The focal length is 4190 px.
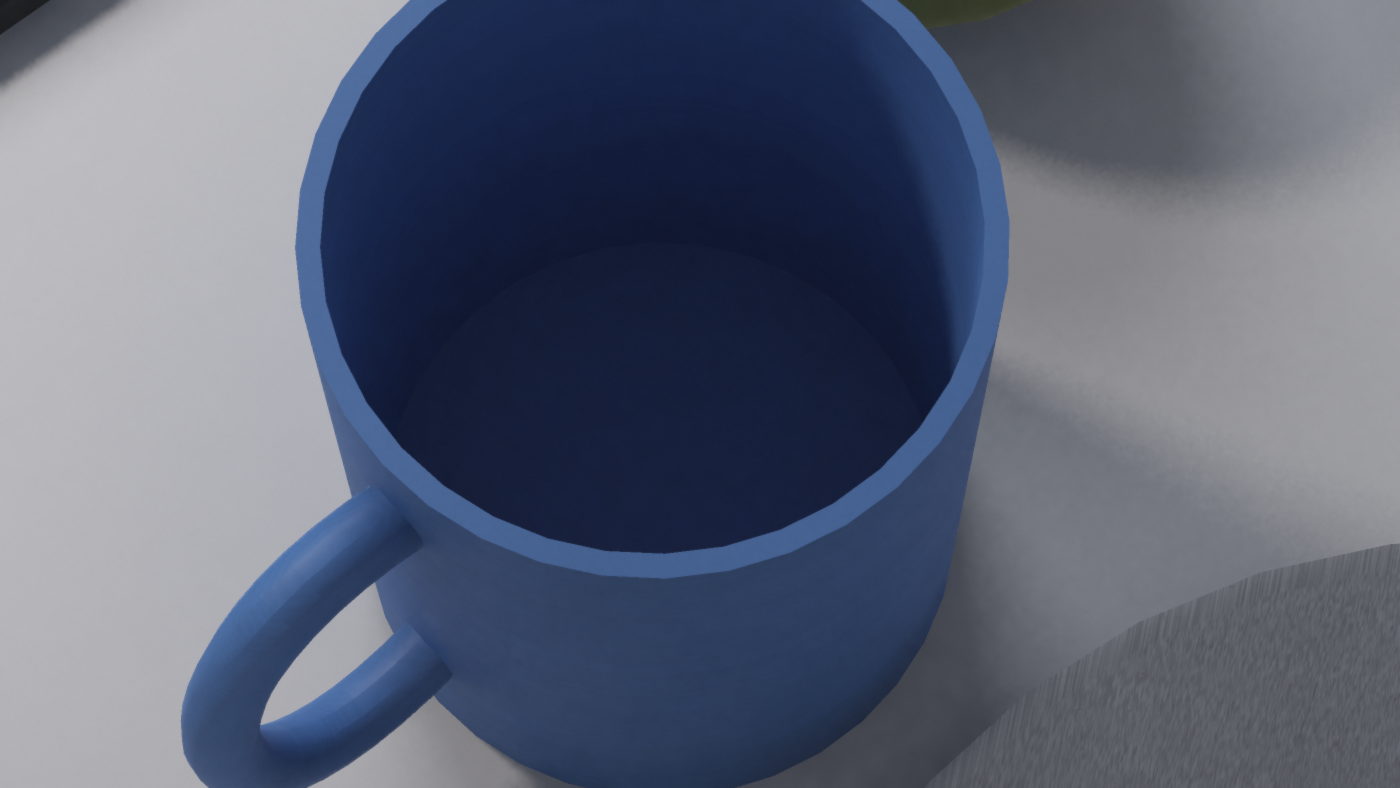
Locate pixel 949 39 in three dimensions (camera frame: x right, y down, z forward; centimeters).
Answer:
(3.8, -5.3, 63.1)

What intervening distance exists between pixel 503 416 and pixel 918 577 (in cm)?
8.4

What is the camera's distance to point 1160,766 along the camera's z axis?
22.93 inches

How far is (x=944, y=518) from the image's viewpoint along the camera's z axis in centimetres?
54.0

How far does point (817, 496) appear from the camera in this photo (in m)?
0.604

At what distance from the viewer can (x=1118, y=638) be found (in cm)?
58.5

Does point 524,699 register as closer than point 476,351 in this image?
Yes

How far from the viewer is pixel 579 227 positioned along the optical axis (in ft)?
1.986

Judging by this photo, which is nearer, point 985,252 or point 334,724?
point 985,252

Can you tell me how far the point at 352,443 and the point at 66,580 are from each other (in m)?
0.114

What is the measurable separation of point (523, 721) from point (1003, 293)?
108 mm

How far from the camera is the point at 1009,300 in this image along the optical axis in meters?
0.618

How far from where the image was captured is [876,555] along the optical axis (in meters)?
0.514

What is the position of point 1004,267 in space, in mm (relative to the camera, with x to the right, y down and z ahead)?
(36, -15, 500)

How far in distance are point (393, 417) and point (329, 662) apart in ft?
0.119

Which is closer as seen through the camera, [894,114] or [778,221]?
[894,114]

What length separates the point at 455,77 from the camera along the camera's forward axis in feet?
1.752
